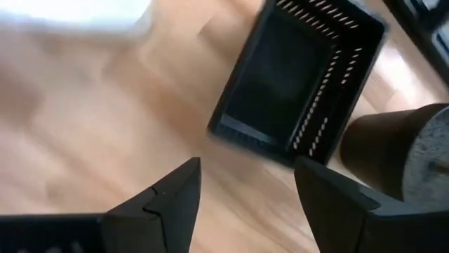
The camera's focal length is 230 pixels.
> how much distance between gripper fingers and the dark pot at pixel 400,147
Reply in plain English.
Close to 16.5 cm.
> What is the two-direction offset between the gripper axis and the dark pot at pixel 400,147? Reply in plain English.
The gripper should go 14.0 cm right and 3.0 cm down.
